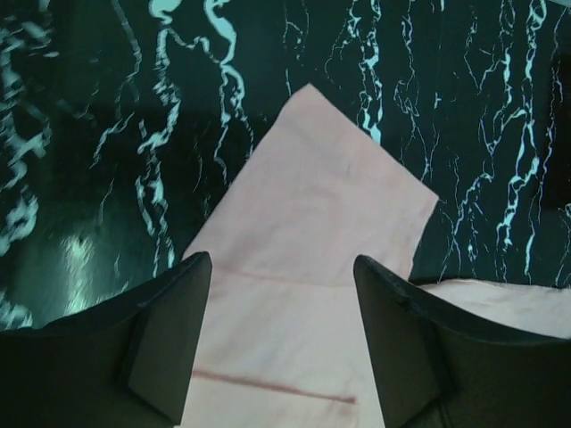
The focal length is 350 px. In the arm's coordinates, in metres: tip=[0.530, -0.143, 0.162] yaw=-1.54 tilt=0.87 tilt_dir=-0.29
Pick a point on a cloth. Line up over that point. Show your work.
Cloth: at (319, 198)
Going straight down, the gripper lands at: (220, 231)
Error right in the image ~ 0.087 m
Error up in the image ~ 0.027 m
Image right, in the arm's axes = (cos(yaw), sin(yaw)) = (cos(-1.54), sin(-1.54)) = (0.031, -1.000)
Image up, in the arm's axes = (-sin(yaw), cos(yaw)) = (1.000, 0.031)
Move = error right * image right + error up * image up = 0.087 * (0.031, -1.000) + 0.027 * (1.000, 0.031) = (0.030, -0.086) m
Goal = tip + move = (0.530, -0.143) + (0.030, -0.086) = (0.560, -0.229) m
Distance to move = sqrt(0.030**2 + (-0.086)**2) = 0.091 m
Lined up before moving (within 0.02 m)? 0.091 >= 0.02, so no
